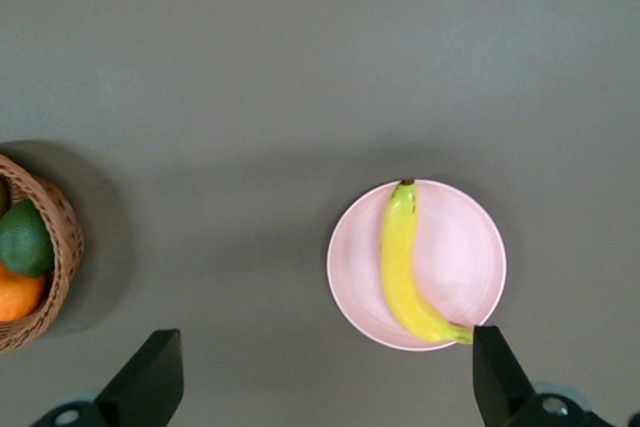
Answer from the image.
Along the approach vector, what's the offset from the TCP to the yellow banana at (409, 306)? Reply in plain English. Looking down the gripper's axis, the fingertips are behind the yellow banana at (409, 306) by 14.5 in.
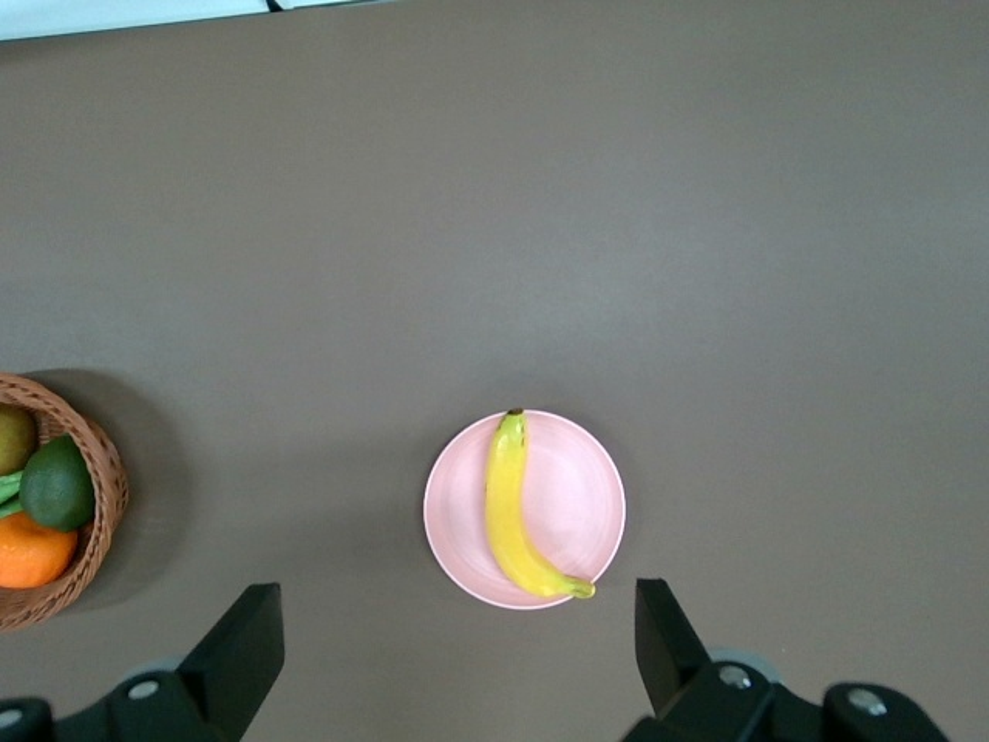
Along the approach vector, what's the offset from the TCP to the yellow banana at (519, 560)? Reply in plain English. Looking down the gripper's axis, the fingertips are behind the yellow banana at (519, 560) by 15.7 in.
